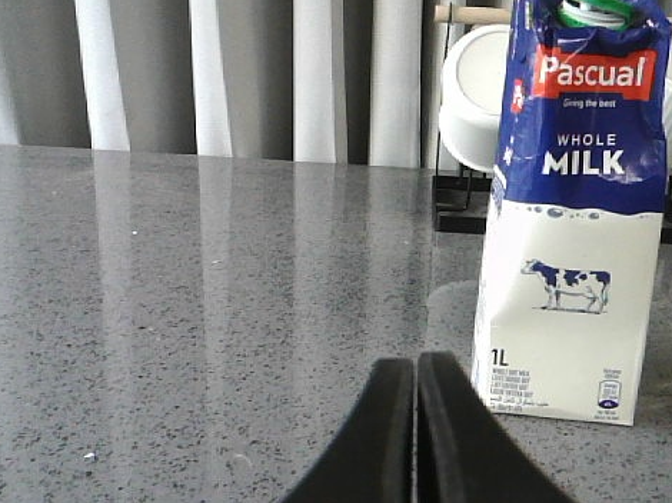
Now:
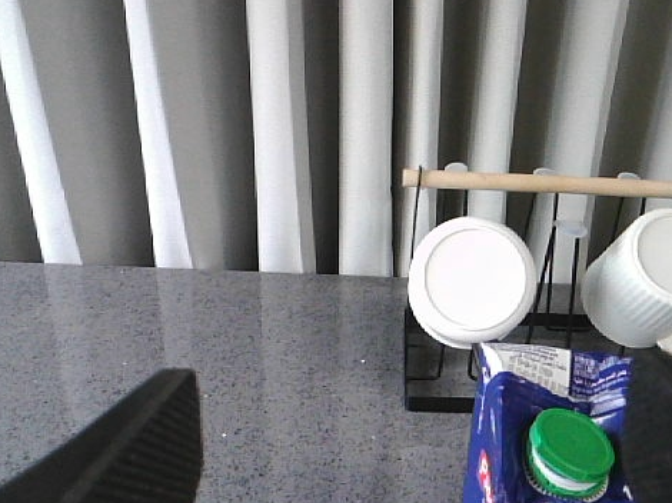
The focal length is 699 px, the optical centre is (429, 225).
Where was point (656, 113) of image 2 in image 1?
[667, 1]
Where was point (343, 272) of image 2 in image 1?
[373, 161]
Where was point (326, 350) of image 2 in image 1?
[359, 200]
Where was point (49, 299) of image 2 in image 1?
[99, 166]
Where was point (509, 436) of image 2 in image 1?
[543, 3]
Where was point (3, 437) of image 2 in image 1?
[62, 230]
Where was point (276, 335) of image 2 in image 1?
[312, 191]
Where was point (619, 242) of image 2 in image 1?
hidden
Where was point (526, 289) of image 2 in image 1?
hidden
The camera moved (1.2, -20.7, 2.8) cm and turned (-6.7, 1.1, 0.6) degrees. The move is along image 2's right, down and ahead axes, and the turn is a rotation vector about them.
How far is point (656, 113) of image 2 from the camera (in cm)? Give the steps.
In image 1: (667, 1)
Lens distortion: small
Without the rotation = (667, 1) rotated by (6.7, -1.1, -0.6) degrees = (660, -94)
Disparity in y = -94 − 113 = -207 px
Pixels from centre = -94 − 225 = -319 px
Depth = (focal length × move down − pixels from centre × move ahead) / disparity = (699 × (-20.7) − (-319) × 2.8) / (-207) = (-14469.3 − (-893.2)) / (-207) = -13576.1 / (-207) = 65.6 cm
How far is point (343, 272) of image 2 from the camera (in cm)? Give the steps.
In image 1: (373, 161)
Lens distortion: small
Without the rotation = (373, 161) rotated by (6.7, -1.1, -0.6) degrees = (357, 78)
Disparity in y = 78 − 272 = -194 px
Pixels from centre = 78 − 225 = -147 px
Depth = (focal length × move down − pixels from centre × move ahead) / disparity = (699 × (-20.7) − (-147) × 2.8) / (-194) = (-14469.3 − (-411.6)) / (-194) = -14057.7 / (-194) = 72.5 cm
